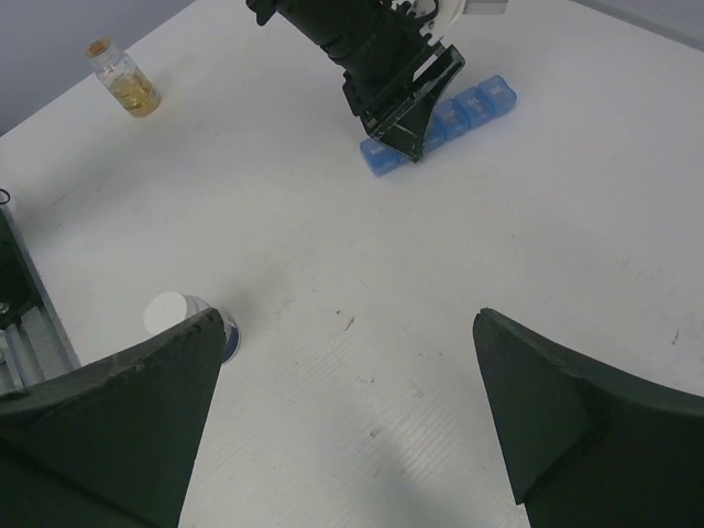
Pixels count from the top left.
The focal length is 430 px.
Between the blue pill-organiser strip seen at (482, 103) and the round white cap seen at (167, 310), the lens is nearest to the round white cap.
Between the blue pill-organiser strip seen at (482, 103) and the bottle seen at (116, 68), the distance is 0.451 m.
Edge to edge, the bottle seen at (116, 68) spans 0.049 m.
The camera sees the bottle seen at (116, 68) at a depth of 0.535 m.
